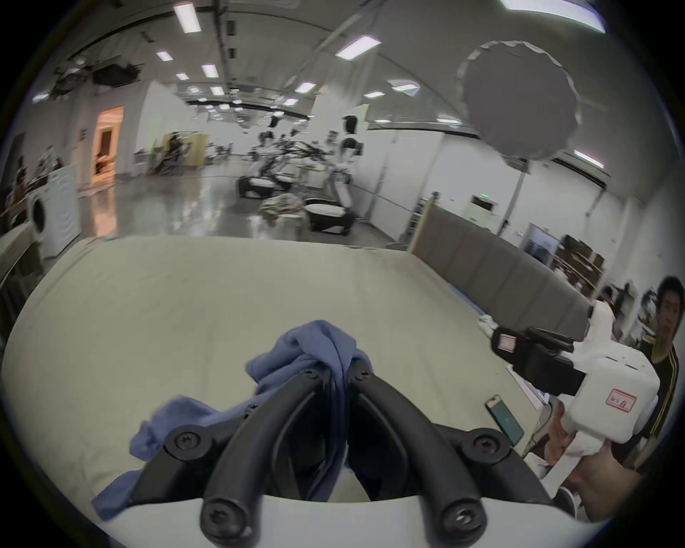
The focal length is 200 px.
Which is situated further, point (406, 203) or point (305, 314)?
point (406, 203)

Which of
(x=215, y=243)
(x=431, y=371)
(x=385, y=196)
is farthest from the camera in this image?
(x=385, y=196)

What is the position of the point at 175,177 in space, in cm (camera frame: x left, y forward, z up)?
(460.8, 388.7, 268.1)

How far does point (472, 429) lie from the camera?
12.50 inches

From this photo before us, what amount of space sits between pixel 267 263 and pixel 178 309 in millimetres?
364

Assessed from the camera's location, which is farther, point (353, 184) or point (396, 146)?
point (353, 184)

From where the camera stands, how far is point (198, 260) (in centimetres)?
58.9

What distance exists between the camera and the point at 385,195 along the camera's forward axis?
10.266 ft

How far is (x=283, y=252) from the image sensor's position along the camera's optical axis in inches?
32.00

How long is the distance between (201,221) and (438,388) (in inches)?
104.74

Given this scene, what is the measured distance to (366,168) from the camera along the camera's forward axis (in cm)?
354.8

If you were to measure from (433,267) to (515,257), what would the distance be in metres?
0.490

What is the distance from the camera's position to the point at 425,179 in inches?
93.49

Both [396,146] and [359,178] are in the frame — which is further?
[359,178]

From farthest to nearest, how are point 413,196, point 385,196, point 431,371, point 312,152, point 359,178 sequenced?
point 359,178 → point 385,196 → point 413,196 → point 312,152 → point 431,371

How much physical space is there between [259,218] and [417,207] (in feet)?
7.013

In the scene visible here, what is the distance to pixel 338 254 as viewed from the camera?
95.4 centimetres

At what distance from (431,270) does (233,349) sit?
107.0 centimetres

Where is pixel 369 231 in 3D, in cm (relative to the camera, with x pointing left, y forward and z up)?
(-43.7, 325.1, 71.8)

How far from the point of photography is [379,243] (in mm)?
2858

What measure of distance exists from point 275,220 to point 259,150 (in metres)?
2.594

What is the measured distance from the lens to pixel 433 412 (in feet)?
1.162

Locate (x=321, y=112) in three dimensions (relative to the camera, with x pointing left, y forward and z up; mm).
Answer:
(601, 4455, 4557)
